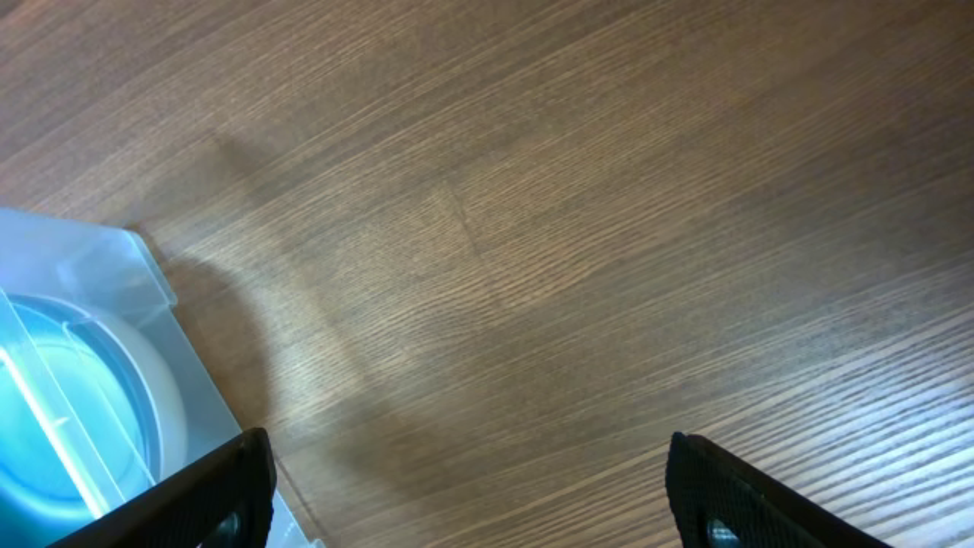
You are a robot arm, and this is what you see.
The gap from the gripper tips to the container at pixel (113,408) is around 291 mm.
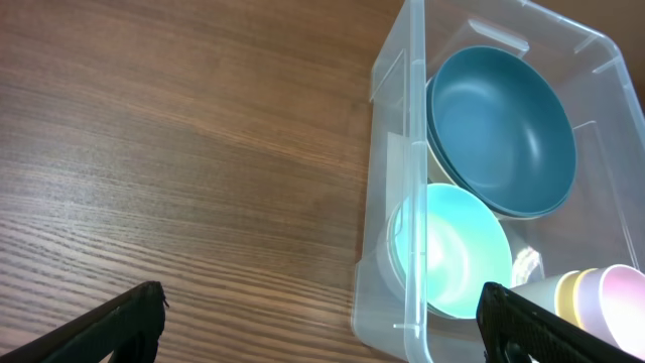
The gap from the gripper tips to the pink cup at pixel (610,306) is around 271 mm.
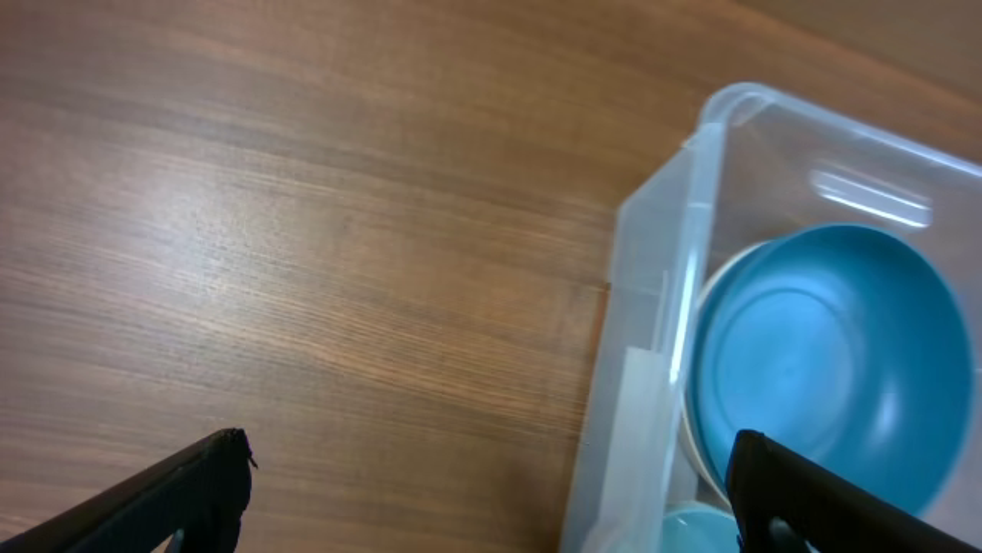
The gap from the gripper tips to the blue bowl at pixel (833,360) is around 367 mm.
